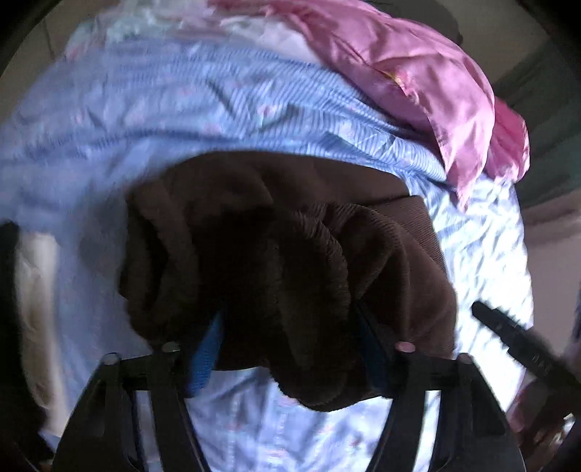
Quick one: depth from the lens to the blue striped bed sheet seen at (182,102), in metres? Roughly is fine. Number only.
0.20
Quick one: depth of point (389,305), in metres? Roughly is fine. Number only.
0.11
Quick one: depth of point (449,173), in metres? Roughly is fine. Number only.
0.30
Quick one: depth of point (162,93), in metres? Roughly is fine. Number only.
0.19
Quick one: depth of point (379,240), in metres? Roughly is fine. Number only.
0.11
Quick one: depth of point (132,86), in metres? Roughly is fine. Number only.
0.18
